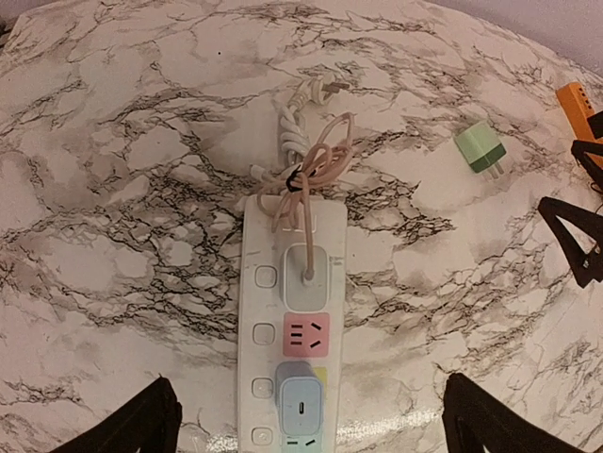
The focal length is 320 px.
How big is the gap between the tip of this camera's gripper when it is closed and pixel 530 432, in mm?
66

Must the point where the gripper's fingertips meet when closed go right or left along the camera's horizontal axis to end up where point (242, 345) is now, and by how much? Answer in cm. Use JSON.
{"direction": "left", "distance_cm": 4.8}

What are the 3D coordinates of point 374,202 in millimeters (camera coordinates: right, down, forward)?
(61, -27, 282)

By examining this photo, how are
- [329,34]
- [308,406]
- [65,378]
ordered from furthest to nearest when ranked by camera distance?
[329,34] > [65,378] > [308,406]

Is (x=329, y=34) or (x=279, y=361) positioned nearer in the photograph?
(x=279, y=361)

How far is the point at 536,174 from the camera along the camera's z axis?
32.6 centimetres

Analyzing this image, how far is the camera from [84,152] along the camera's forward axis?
0.25 m

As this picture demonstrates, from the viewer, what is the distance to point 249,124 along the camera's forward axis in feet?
0.90

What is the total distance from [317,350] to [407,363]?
0.10 meters

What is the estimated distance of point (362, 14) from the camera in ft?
1.04

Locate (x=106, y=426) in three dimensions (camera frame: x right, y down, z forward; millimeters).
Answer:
(-52, 50, 61)

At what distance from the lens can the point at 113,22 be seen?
268mm

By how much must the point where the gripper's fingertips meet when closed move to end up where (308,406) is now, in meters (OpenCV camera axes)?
(0.000, 0.055, 0.086)

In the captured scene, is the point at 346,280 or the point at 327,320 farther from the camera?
the point at 346,280

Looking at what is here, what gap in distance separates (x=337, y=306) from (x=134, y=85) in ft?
0.92

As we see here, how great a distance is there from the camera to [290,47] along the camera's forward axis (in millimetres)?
294

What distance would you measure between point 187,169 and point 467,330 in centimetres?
30.5

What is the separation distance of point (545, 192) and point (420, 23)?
0.877 feet

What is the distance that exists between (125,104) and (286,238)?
0.682 feet

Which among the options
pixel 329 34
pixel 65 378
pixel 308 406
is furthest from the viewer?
pixel 329 34

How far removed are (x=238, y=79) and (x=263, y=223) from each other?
0.15m

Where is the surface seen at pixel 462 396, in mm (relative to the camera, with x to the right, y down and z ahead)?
(46, 49, 79)

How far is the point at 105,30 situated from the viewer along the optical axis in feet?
0.87

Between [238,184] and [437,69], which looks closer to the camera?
[238,184]

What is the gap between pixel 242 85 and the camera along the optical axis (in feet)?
0.92

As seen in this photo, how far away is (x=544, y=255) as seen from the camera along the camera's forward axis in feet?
1.02

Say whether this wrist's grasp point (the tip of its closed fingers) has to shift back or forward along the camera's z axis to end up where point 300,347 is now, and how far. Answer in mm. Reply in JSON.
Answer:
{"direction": "forward", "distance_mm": 131}
